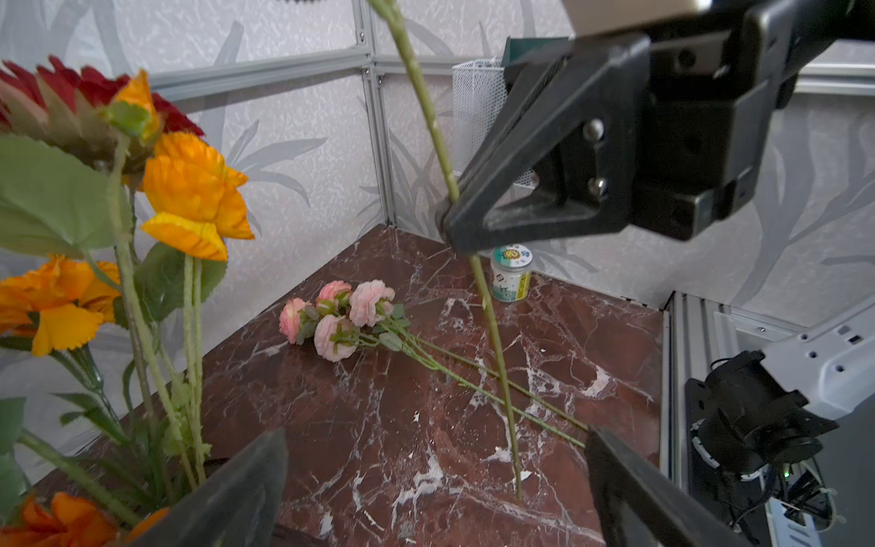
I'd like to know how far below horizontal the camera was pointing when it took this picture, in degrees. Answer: 38
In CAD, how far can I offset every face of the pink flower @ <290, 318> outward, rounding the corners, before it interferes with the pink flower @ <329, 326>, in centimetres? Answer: 4.1
